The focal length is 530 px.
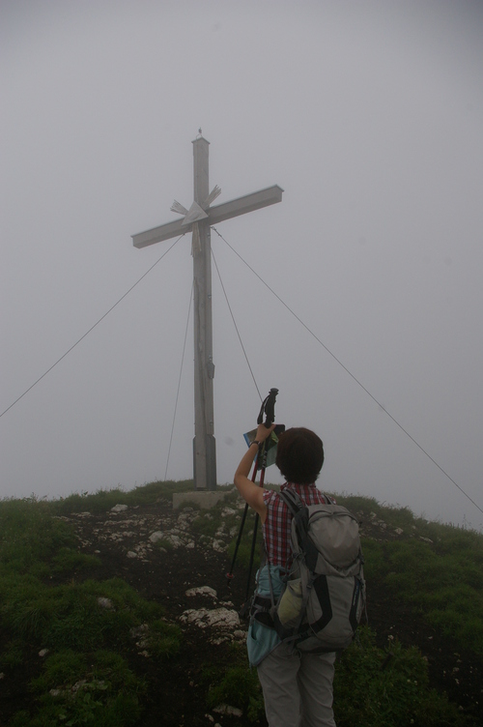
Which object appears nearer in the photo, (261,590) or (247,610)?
(261,590)

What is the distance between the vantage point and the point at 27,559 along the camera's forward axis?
6.01 m

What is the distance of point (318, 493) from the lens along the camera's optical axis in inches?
130

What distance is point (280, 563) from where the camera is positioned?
3.16 m

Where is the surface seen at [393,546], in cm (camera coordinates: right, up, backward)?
(203, -244, -713)

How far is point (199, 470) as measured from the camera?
8984 millimetres

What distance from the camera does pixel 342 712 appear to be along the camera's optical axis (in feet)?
13.8

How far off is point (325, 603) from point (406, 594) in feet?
12.2

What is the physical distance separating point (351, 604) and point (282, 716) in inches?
30.3

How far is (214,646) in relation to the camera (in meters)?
4.91

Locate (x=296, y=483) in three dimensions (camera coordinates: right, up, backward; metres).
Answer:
(0.33, -0.74, -3.27)

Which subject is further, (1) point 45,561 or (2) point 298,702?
(1) point 45,561

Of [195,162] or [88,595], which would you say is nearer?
[88,595]

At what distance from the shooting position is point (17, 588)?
521 cm

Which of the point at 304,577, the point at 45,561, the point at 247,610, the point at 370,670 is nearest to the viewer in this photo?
the point at 304,577

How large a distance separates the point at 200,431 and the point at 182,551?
94.1 inches

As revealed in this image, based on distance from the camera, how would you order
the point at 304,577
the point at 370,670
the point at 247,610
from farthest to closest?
the point at 370,670 → the point at 247,610 → the point at 304,577

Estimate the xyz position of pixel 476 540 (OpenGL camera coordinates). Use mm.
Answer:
(3377, -2545, -7672)

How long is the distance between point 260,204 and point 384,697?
23.5 feet

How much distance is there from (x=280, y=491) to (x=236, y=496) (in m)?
5.97

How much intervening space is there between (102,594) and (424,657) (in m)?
3.11

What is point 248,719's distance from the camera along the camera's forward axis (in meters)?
4.11

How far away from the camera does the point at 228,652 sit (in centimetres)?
481
